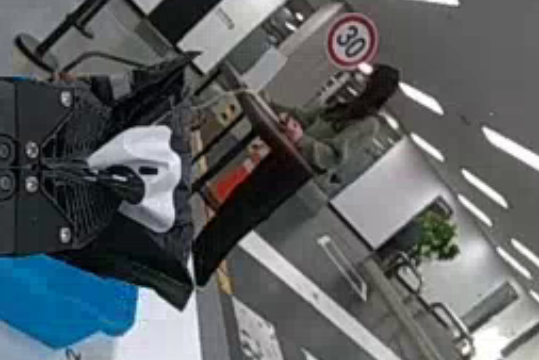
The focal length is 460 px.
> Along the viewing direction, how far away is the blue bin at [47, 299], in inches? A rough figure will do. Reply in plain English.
Measured from the camera, the blue bin at [47, 299] is 16 in away.
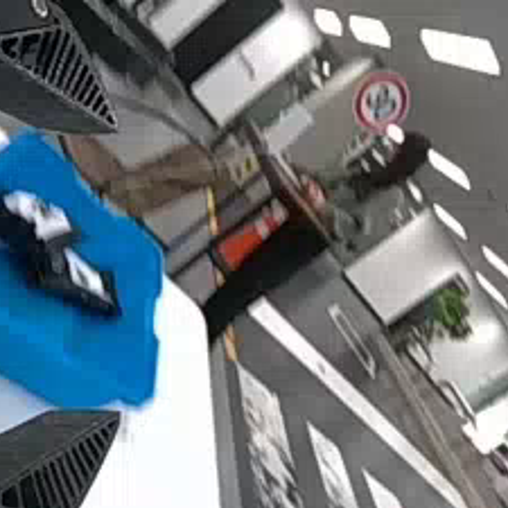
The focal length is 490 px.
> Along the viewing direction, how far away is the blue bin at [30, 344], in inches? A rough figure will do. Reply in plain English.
Measured from the camera, the blue bin at [30, 344] is 16 in away.
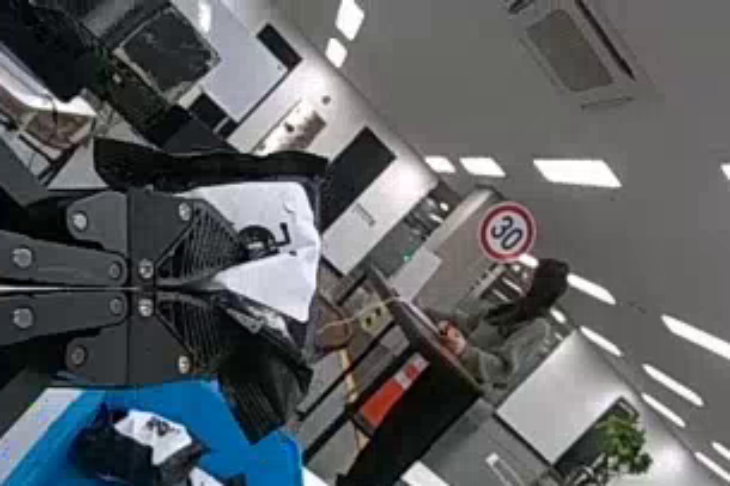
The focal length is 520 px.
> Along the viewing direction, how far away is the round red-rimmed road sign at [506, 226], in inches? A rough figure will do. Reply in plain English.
Measured from the camera, the round red-rimmed road sign at [506, 226] is 160 in away.
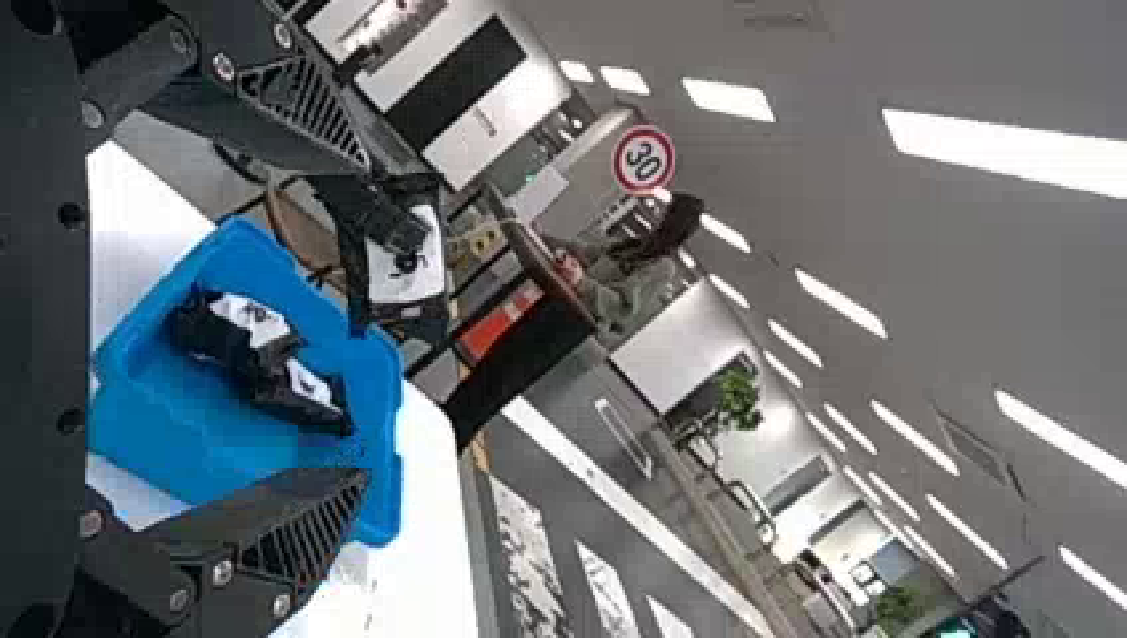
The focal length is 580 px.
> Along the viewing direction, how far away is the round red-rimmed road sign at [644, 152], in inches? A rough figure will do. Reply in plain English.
Measured from the camera, the round red-rimmed road sign at [644, 152] is 158 in away.
